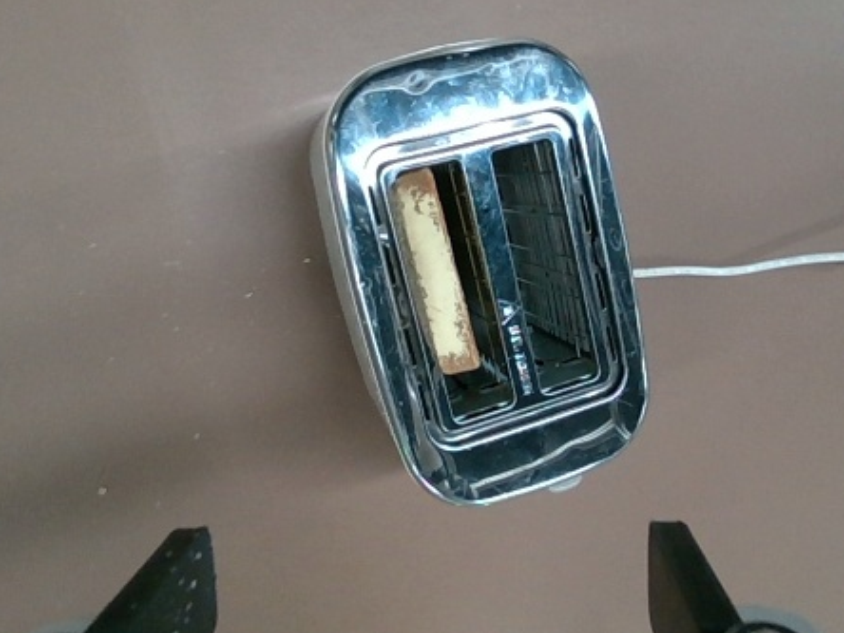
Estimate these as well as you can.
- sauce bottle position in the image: no sauce bottle in view
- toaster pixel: 487,173
